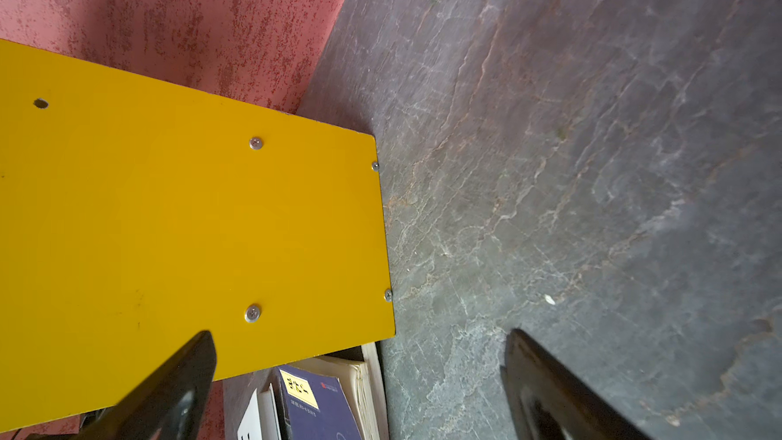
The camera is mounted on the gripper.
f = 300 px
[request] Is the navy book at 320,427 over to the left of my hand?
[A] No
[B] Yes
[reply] B
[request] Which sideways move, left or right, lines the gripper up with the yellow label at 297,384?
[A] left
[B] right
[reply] A
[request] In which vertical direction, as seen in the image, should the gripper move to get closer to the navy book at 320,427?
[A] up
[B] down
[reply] B
